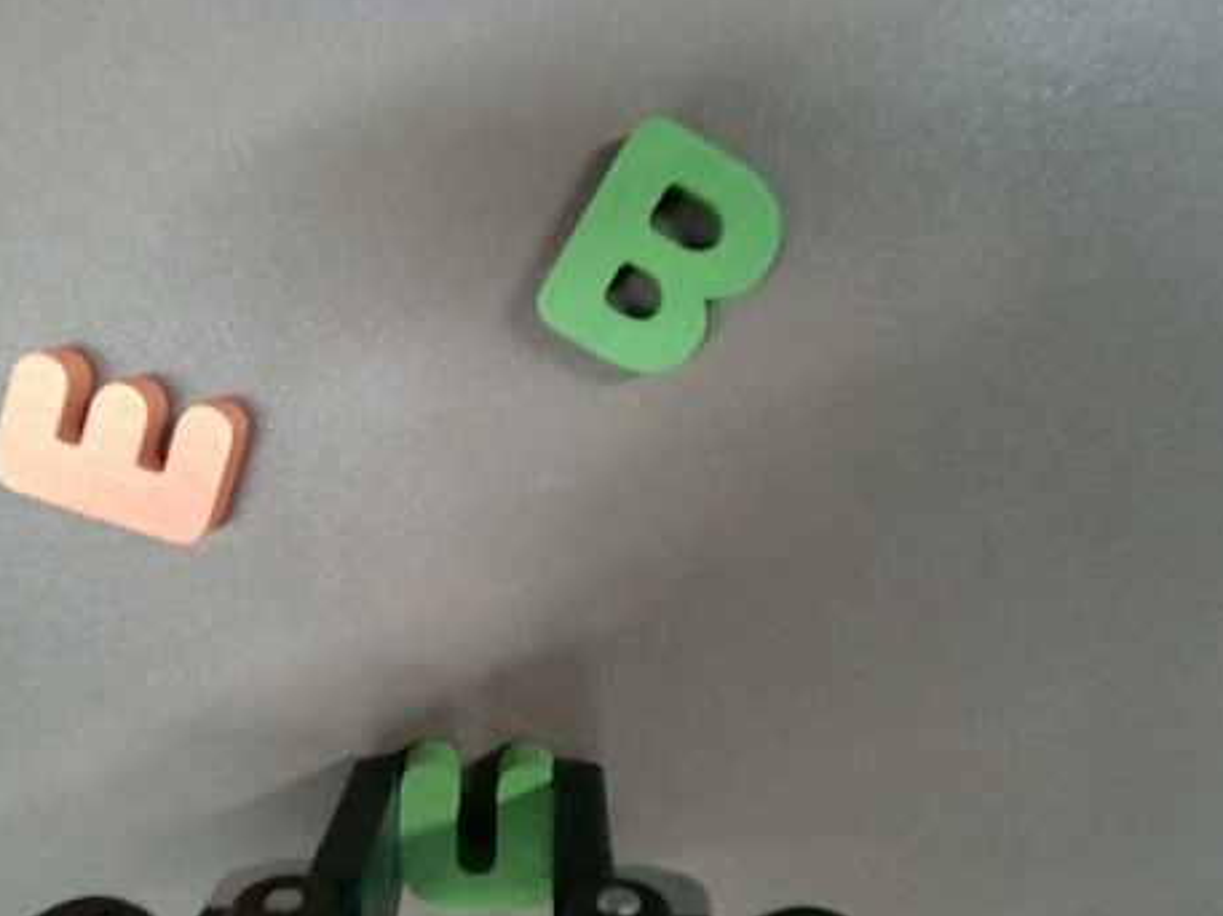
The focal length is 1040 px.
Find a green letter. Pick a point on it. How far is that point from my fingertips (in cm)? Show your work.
Where the fingertips would meet: pixel (475, 854), depth ~ 16.4 cm
Green letter: pixel (630, 287), depth ~ 14.5 cm
Ahead = object depth - fingertip depth = 14.5 - 16.4 = -1.9 cm
Right of the fingertips ~ 2.3 cm
Down from the fingertips ~ -8.6 cm
Distance = sqrt(ahead**2 + right**2 + down**2) = sqrt((-1.9)**2 + 2.3**2 + (-8.6)**2) = 9.1 cm
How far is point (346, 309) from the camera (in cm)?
14.6
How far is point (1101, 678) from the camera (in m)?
0.157
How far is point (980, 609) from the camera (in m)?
0.155
